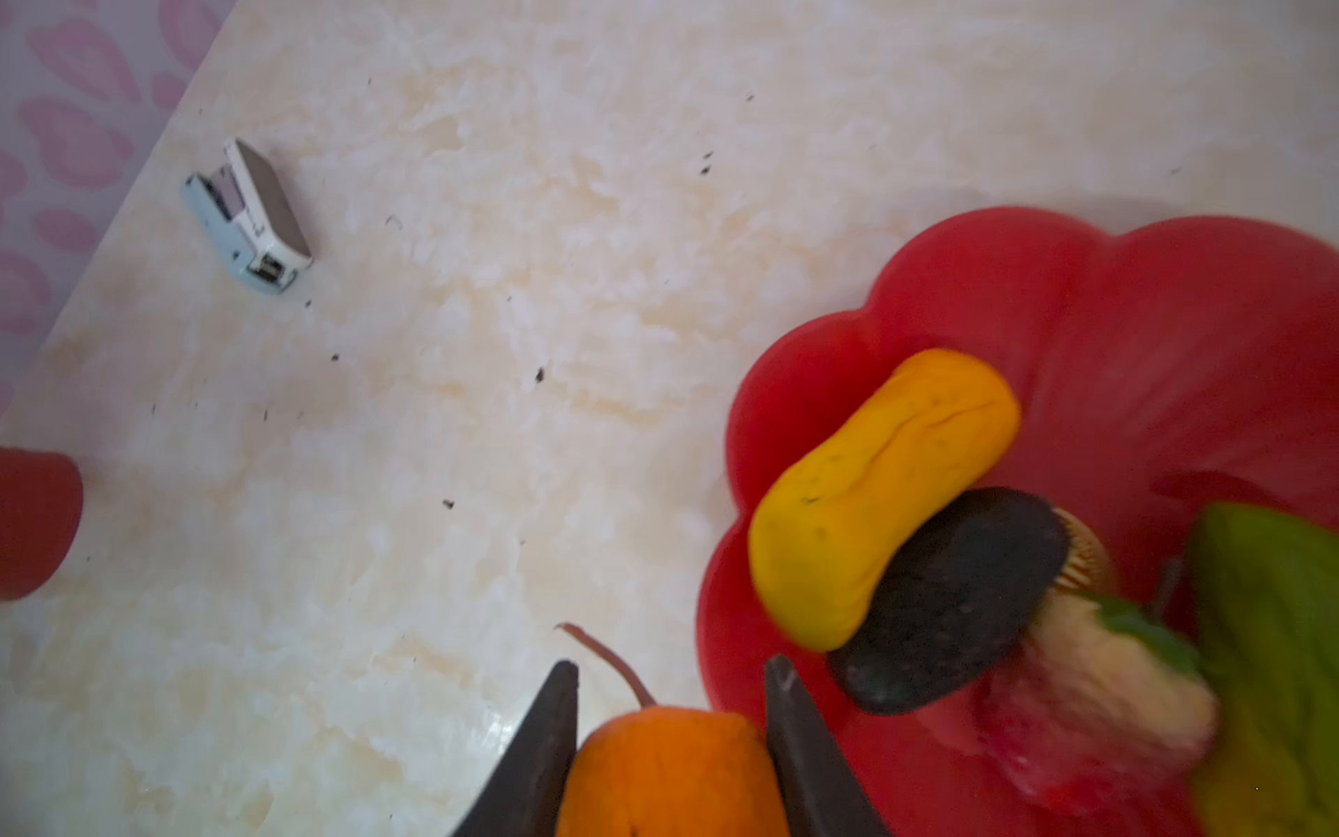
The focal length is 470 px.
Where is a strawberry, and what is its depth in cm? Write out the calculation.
Location: (1099, 707)
Endpoints: (1036, 802), (1160, 624)
Span in the image = sqrt((1160 - 1036)^2 + (802 - 624)^2) = 217 px
Physical span ≈ 6.9 cm
Distance from the camera = focal length * physical span / span in the image = 470 * 6.9 / 217 = 14.9 cm
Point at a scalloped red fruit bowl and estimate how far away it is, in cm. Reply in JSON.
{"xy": [1160, 338], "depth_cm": 17.7}
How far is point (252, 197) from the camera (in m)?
0.30
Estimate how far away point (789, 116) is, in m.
0.26
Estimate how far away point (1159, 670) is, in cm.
13.7
